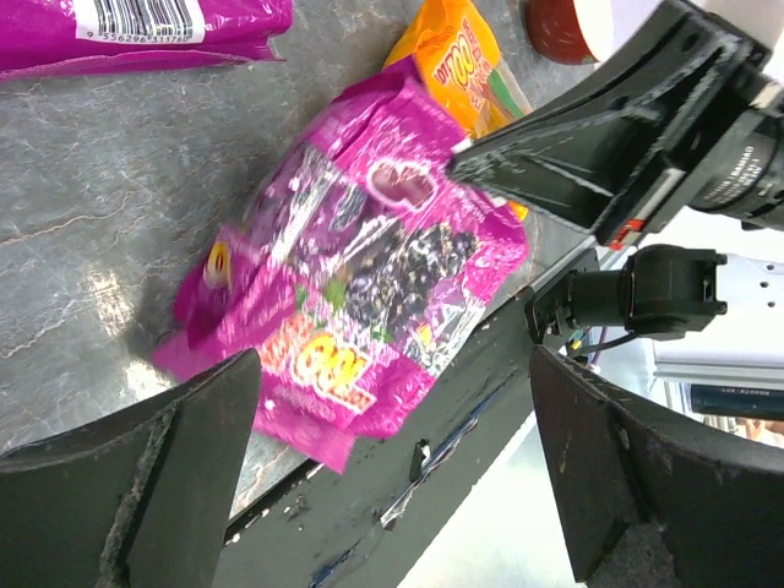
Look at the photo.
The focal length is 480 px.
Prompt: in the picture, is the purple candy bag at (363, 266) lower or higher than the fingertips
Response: higher

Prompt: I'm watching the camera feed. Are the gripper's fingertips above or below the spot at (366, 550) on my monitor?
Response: above

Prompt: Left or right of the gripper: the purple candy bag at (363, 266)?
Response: left

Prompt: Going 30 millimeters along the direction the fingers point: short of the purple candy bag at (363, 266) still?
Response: yes

